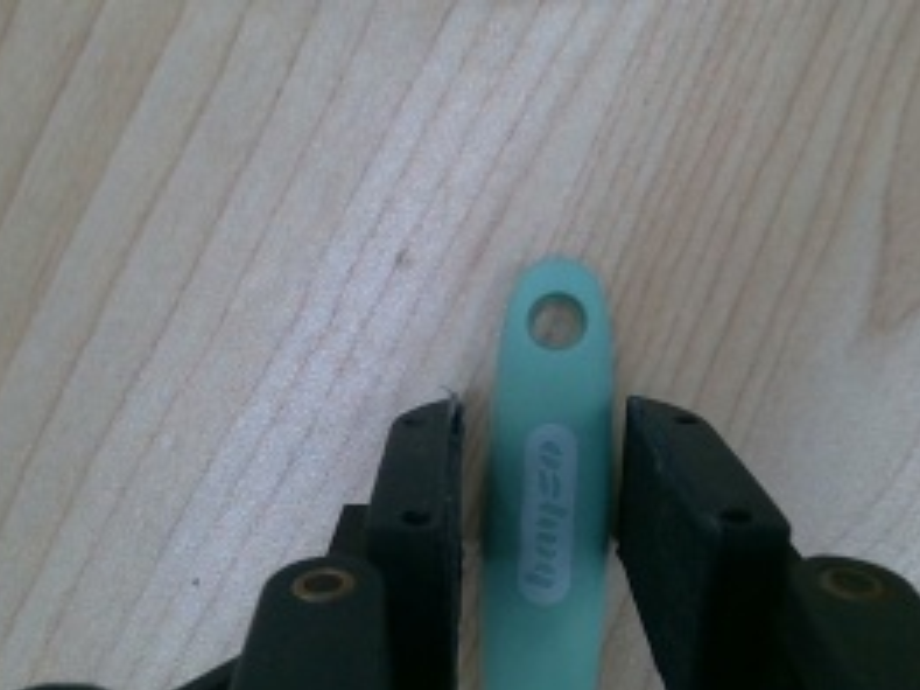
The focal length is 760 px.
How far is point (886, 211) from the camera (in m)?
0.107
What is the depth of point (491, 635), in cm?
9.3
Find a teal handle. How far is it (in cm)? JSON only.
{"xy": [554, 380], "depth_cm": 9.0}
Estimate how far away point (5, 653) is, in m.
0.116
